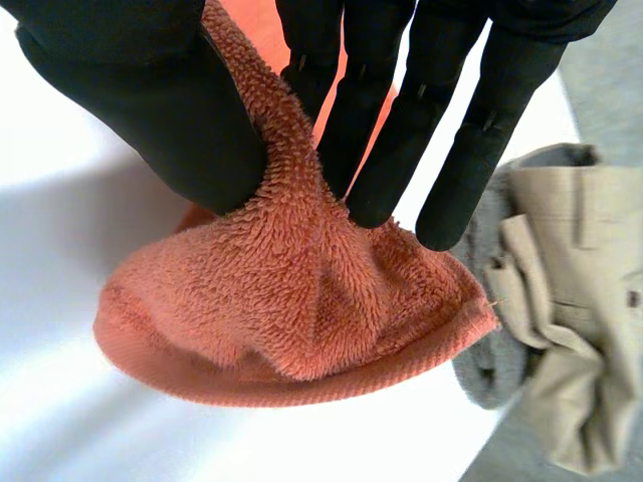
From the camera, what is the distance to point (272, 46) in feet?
0.920

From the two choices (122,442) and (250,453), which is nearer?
(122,442)

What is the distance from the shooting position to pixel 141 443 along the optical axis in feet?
0.663

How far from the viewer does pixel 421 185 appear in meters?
0.358

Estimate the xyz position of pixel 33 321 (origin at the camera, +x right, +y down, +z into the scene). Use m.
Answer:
(-0.133, 0.039, 0.183)

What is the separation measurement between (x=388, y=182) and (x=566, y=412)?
0.914ft

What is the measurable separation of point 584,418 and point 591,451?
25mm

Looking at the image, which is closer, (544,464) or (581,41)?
(581,41)

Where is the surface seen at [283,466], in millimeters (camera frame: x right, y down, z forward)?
(-21, 143, 245)

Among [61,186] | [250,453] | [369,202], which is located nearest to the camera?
[369,202]

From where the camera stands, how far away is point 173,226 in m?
0.225

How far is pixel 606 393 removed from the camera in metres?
0.287

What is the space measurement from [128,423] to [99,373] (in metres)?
0.030

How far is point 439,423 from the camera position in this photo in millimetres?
330

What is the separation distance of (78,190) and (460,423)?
13.46 inches

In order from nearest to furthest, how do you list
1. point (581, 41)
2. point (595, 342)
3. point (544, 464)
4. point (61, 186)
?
point (61, 186) → point (595, 342) → point (581, 41) → point (544, 464)

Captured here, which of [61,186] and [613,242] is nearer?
[61,186]

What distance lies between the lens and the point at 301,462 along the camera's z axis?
253 mm

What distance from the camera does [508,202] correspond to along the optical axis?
0.316 meters

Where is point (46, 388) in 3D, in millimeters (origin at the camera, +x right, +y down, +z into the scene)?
(-126, 70, 183)

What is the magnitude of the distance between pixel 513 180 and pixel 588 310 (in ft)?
0.359

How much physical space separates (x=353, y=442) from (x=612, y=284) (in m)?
0.206

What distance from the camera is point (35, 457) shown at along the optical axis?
0.178m
